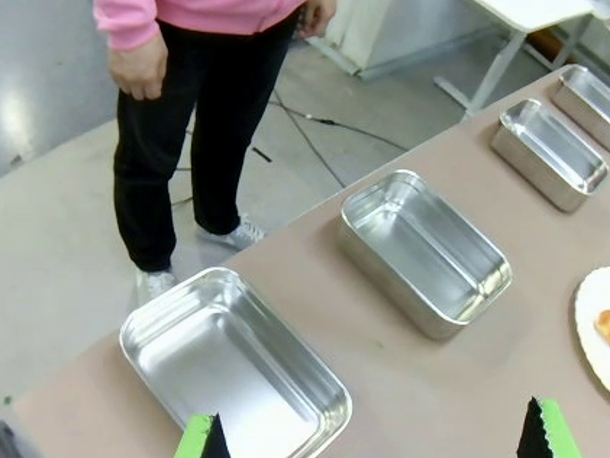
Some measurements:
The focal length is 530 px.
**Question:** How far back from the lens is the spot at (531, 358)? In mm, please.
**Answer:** roughly 550 mm

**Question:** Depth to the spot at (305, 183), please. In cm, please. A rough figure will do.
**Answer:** roughly 185 cm

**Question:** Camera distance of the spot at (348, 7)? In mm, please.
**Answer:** roughly 2199 mm

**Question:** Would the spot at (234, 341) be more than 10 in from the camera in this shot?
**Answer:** yes

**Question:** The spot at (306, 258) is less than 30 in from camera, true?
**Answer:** yes

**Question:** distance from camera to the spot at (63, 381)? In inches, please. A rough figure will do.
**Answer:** roughly 16 in

